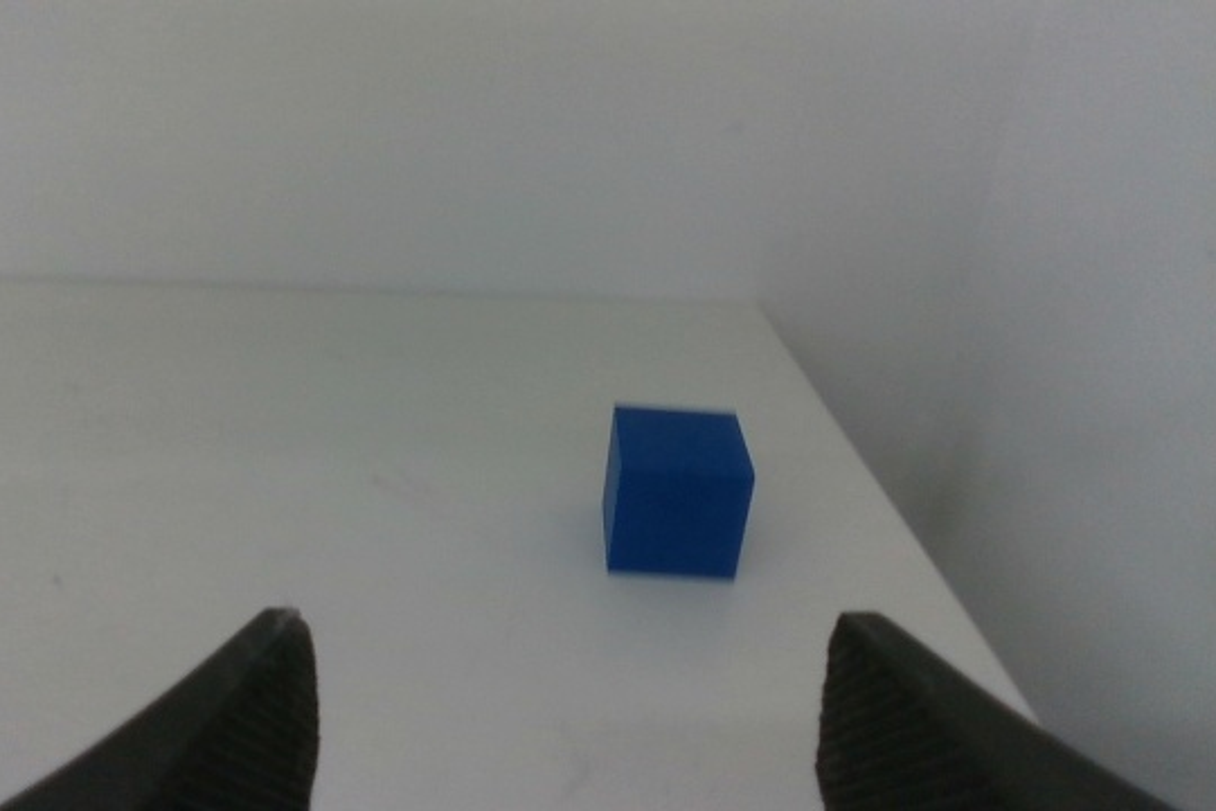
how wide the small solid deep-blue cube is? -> around 5.2 cm
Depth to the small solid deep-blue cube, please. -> around 37.2 cm
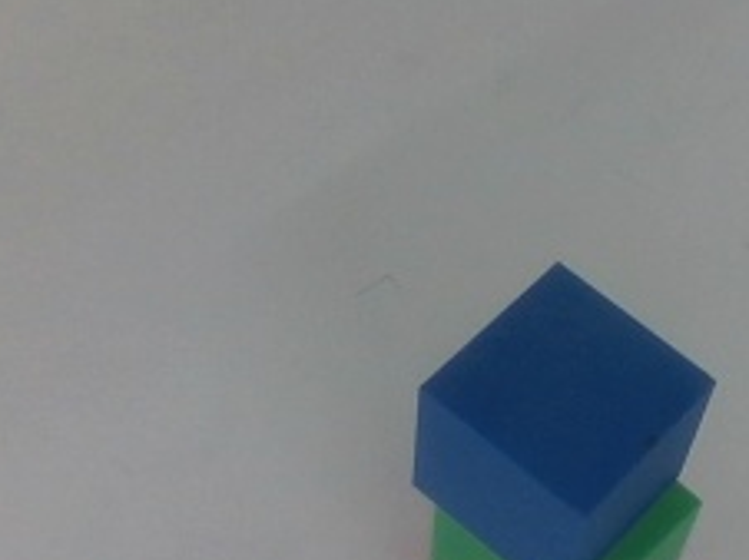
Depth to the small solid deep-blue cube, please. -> around 34.0 cm
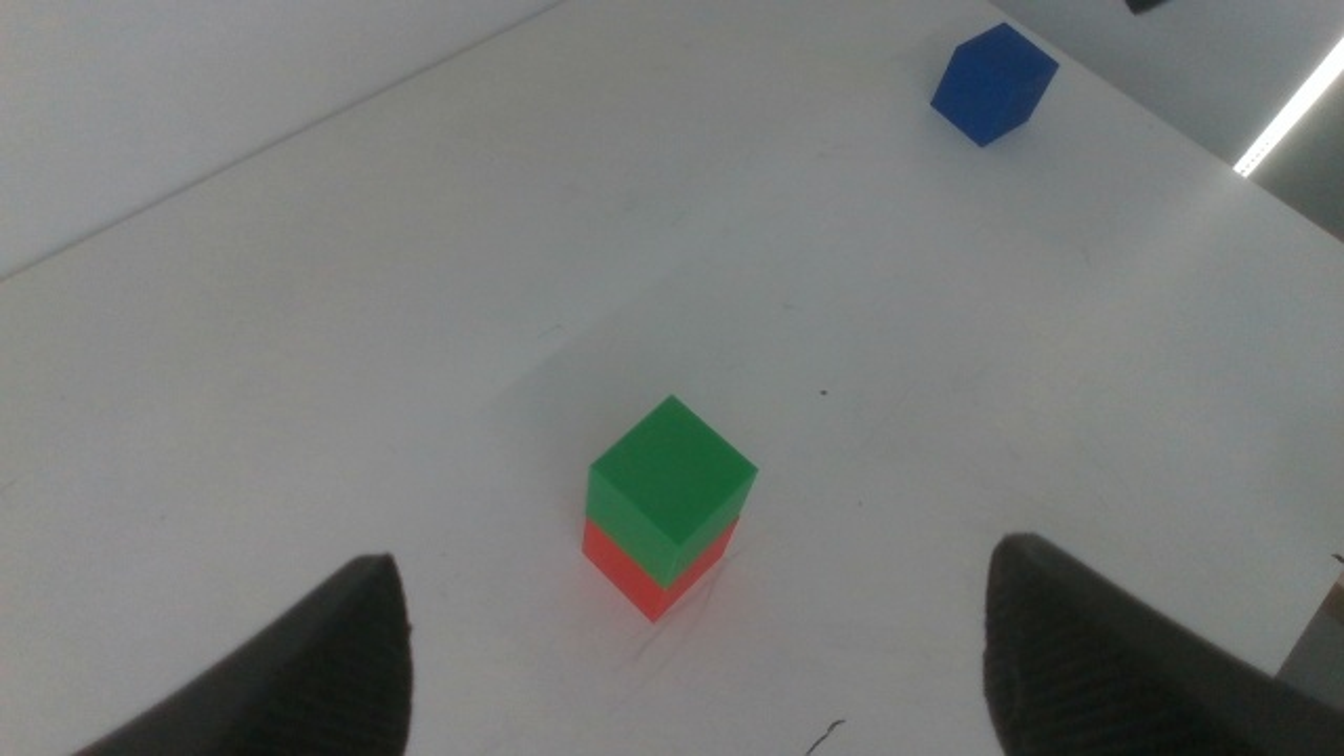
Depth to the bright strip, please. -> around 73.3 cm
